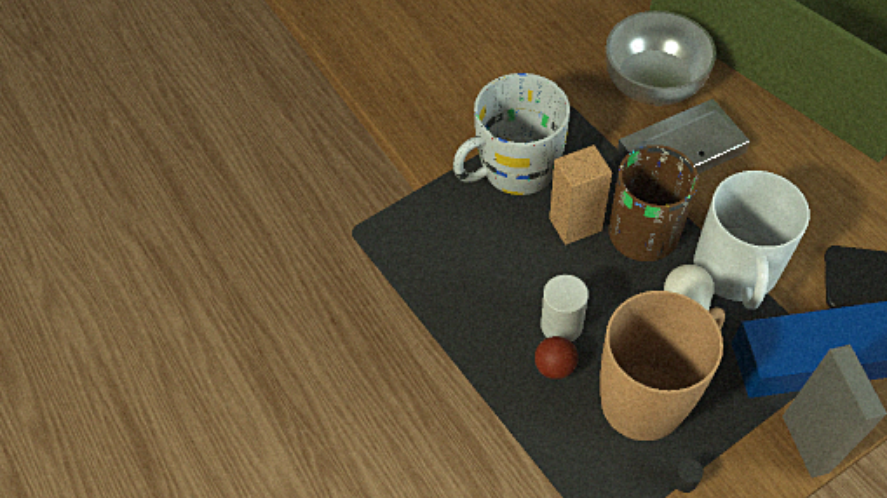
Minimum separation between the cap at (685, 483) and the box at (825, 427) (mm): 97mm
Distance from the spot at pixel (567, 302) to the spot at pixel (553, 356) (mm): 50mm
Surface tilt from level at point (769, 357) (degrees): 0°
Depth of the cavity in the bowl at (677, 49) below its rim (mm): 40mm
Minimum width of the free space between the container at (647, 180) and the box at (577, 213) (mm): 6mm
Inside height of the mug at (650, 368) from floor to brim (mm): 119mm
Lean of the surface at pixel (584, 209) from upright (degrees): 0°
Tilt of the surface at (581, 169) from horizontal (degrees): 0°
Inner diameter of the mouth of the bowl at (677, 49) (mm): 112mm
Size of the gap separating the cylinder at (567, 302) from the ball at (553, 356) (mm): 6mm
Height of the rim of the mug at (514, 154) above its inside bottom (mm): 83mm
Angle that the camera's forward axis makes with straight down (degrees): 34°
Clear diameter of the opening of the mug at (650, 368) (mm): 88mm
